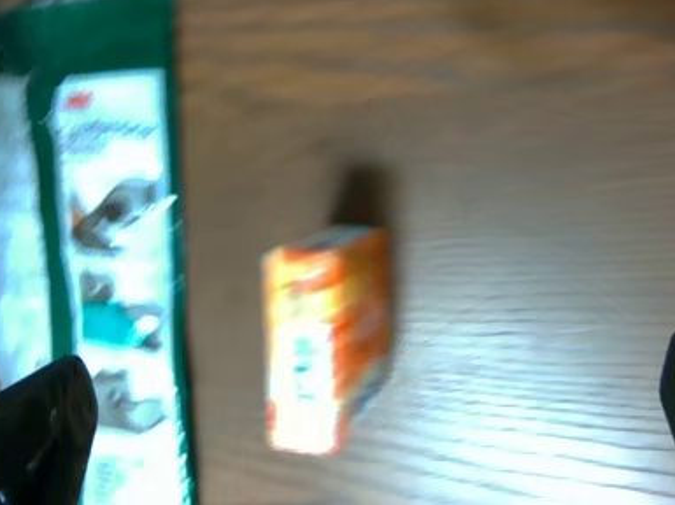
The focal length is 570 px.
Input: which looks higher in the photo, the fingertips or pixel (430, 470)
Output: the fingertips
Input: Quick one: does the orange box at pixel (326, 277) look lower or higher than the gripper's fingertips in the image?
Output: higher
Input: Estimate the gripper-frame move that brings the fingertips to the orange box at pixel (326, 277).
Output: 1.3 cm to the left, then 3.9 cm down, then 9.4 cm forward
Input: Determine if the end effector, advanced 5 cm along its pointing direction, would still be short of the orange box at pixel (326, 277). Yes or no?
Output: yes
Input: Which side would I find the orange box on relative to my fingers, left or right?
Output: left
